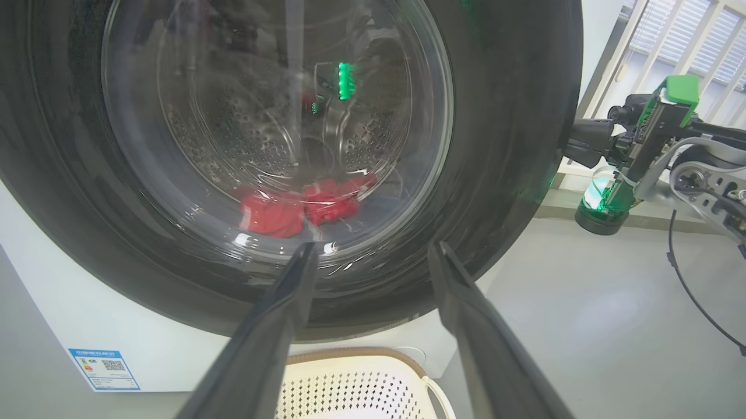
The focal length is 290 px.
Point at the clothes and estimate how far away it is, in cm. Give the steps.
Location: (274, 212)
Edge pixels: (243, 215), (303, 215)
Size in the image = 303 - 243 = 60 px
Physical size ~ 7.2 cm
Depth = focal length * physical size / size in the image = 290 * 7.2 / 60 = 34.8 cm
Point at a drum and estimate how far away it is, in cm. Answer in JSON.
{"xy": [256, 146], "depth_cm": 33.7}
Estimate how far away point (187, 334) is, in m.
0.376
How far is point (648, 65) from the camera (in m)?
1.216
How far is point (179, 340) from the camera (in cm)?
38.0
